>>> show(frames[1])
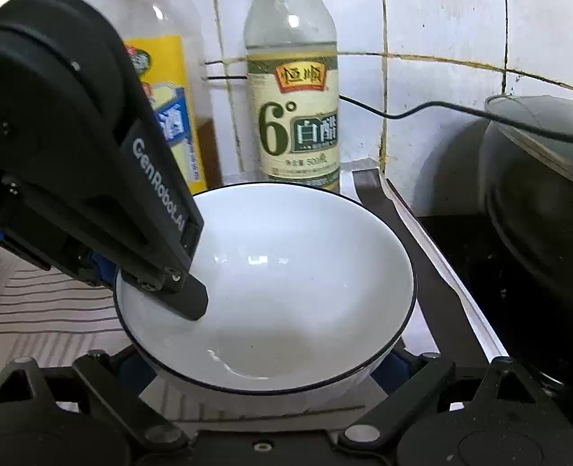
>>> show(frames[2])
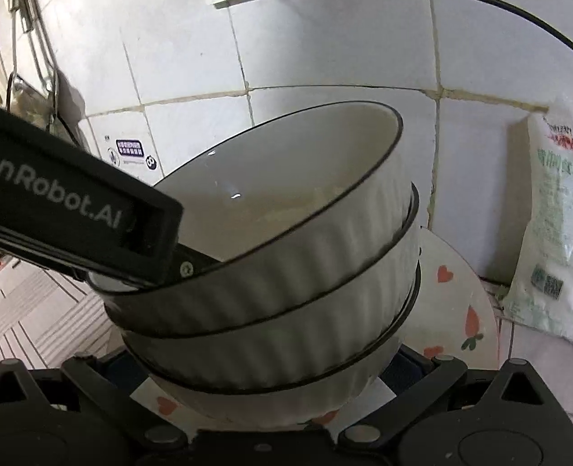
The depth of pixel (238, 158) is 14.7 cm.
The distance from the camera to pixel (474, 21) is 14.3 cm.
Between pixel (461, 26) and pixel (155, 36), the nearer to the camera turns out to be pixel (461, 26).
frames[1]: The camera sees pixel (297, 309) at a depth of 15.4 cm.
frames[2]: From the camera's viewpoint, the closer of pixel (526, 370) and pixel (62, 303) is pixel (526, 370).
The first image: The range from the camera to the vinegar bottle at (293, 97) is 20.8 cm.
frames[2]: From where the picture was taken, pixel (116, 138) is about 39.5 cm away.
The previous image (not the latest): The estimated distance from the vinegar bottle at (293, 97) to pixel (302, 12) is 6.1 cm.
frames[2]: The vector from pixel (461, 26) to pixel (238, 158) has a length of 15.5 cm.
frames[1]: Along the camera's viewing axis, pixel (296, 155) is 23.4 cm out.
